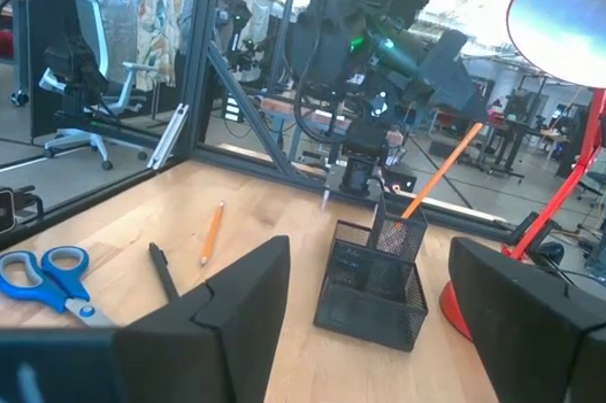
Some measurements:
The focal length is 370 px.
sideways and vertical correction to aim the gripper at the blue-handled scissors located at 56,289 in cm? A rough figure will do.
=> 26 centimeters left / 14 centimeters down
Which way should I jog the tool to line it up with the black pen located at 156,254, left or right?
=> left
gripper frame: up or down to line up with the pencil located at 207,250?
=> down
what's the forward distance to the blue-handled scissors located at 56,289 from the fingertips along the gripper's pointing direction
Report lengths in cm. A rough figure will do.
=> approx. 19 centimeters
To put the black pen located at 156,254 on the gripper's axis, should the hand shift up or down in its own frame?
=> down
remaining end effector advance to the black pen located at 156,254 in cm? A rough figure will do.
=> approx. 28 centimeters
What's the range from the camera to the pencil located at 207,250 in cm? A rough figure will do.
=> approx. 47 centimeters
